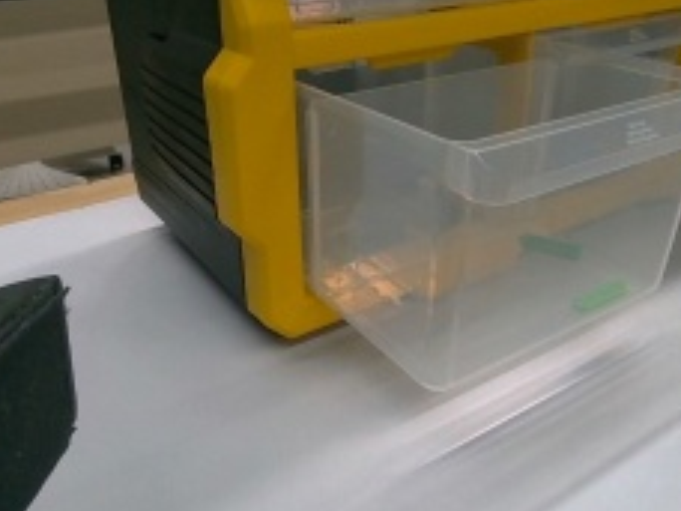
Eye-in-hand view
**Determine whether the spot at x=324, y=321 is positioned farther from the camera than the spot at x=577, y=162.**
Yes.

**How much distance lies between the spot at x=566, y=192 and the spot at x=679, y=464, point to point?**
9.3 centimetres.

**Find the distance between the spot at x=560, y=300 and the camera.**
21.6 centimetres.

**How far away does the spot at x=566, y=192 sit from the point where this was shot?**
19.2 centimetres.

